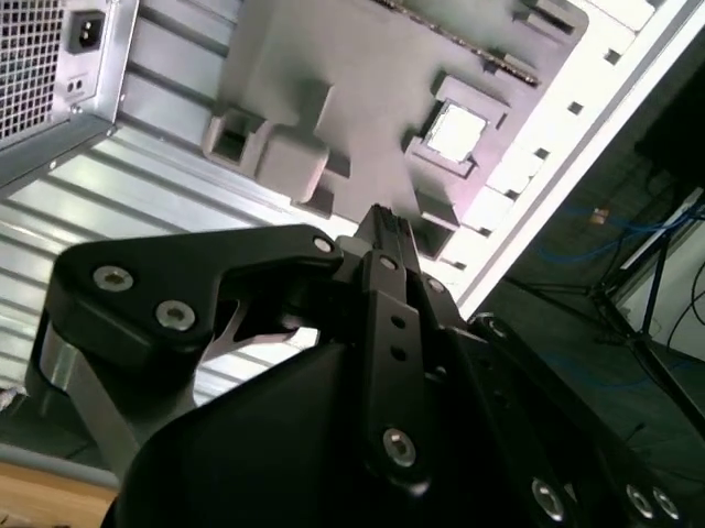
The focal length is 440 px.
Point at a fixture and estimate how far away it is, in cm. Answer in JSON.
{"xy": [365, 65], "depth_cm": 30.9}
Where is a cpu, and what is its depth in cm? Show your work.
Location: (456, 130)
Edges: (441, 156), (467, 110)
Apparent size = sqrt((467 - 441)**2 + (156 - 110)**2) = 53 px
Real size ~ 3.7 cm
Distance from the camera = focal length * real size / apparent size = 440 * 3.7 / 53 = 30.7 cm
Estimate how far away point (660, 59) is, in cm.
30.9
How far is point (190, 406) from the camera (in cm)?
7.5
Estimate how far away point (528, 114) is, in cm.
32.5
